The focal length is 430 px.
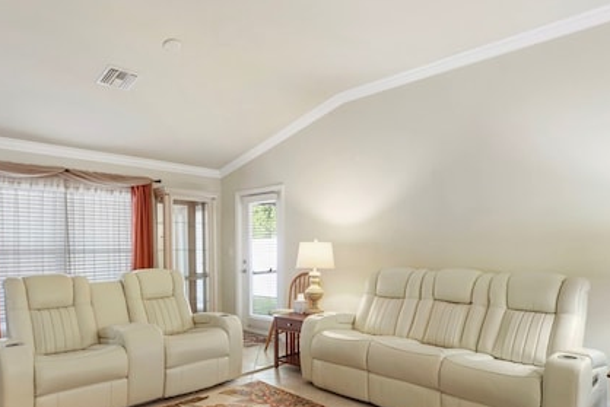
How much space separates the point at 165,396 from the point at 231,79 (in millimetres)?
2832

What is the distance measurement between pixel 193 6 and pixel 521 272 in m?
3.06

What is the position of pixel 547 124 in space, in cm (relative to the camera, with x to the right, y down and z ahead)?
(183, -58, 341)

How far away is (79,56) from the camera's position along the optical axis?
11.1 feet

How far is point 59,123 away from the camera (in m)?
4.30

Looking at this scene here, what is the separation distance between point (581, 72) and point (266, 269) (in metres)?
3.99

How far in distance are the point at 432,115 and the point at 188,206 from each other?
137 inches

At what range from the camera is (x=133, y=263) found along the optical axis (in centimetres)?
533

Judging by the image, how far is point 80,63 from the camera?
347 centimetres

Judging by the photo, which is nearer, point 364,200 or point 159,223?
point 364,200

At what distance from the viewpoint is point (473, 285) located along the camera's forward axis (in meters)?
3.40

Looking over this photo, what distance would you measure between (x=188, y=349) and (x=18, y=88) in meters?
2.61

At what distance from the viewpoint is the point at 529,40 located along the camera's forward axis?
11.5 ft

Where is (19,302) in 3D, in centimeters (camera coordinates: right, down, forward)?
(-214, 75, 311)

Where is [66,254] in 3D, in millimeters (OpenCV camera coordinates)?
(-2741, 594, 4829)

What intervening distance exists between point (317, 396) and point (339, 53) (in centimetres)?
288

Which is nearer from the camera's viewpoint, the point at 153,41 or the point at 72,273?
the point at 153,41

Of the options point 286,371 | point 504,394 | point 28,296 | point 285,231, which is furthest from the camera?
point 285,231

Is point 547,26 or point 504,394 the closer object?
point 504,394

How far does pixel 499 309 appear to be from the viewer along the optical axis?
317 cm

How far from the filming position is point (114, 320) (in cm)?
359

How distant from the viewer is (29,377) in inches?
104

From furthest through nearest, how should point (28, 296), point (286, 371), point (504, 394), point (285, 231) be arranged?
point (285, 231) > point (286, 371) > point (28, 296) > point (504, 394)
